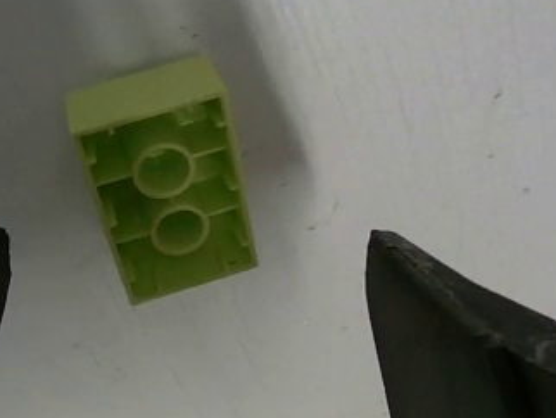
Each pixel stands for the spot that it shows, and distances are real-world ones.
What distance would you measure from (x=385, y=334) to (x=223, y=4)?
77 millimetres

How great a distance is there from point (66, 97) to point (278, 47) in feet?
0.16

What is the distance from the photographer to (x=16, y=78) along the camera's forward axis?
140 millimetres

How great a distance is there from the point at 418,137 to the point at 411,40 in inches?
1.12

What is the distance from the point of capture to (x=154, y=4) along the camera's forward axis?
14.1 cm

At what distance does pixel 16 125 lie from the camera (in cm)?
14.6

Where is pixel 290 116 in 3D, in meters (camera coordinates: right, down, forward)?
(0.003, -0.023, 0.168)

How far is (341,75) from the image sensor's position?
16.6 cm

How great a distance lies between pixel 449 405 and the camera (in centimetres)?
9.9

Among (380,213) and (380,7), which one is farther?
(380,213)

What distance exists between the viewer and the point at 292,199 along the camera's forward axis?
0.18m

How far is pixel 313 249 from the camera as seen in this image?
0.20m

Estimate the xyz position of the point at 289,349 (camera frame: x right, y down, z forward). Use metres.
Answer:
(0.003, 0.043, 0.214)

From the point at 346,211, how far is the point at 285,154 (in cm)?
2.8

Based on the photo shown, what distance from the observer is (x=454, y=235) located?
21.0 cm

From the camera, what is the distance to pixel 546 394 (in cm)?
7.2

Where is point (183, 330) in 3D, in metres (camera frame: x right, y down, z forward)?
(-0.027, 0.035, 0.196)

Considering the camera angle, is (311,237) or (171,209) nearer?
(171,209)

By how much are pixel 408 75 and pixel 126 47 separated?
71 mm

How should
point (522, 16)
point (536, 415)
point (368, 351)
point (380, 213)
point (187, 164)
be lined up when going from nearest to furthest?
1. point (536, 415)
2. point (187, 164)
3. point (522, 16)
4. point (380, 213)
5. point (368, 351)

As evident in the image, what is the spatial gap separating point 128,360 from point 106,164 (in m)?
0.08

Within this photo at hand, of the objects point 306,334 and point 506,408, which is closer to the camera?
point 506,408

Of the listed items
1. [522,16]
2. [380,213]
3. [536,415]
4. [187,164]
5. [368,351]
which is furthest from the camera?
[368,351]
